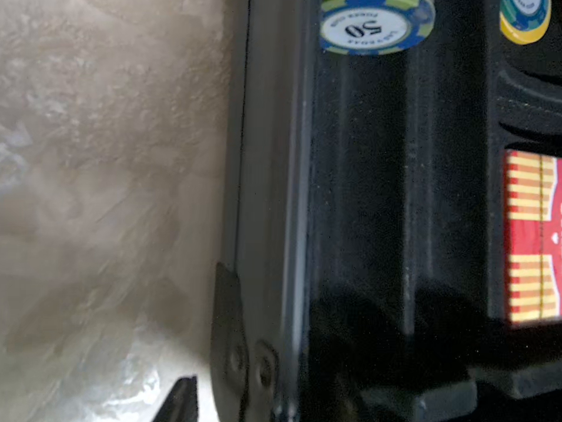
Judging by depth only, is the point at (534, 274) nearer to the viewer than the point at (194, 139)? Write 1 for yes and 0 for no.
0
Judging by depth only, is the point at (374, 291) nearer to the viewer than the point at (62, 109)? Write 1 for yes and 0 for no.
0
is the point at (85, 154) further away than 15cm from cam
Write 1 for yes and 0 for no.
0
